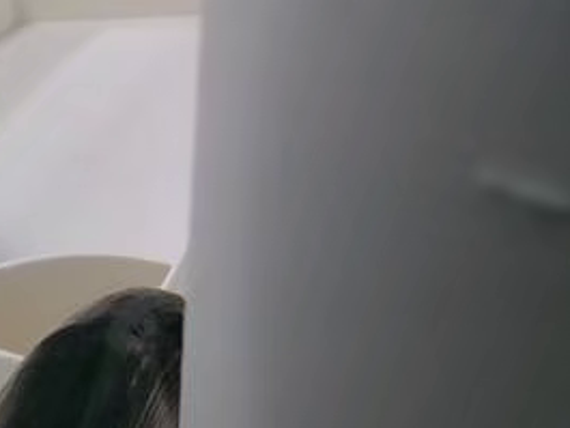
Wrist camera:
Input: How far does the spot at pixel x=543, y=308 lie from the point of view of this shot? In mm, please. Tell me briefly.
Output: It's about 44 mm away.
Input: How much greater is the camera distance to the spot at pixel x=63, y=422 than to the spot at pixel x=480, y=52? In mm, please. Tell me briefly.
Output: Around 25 mm deeper.
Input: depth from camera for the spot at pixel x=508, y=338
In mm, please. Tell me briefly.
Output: Looks like 45 mm.
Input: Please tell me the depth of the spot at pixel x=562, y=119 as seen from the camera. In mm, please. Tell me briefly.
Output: That's 40 mm.
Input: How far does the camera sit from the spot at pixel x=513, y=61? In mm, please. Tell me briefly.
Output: Looks like 39 mm.
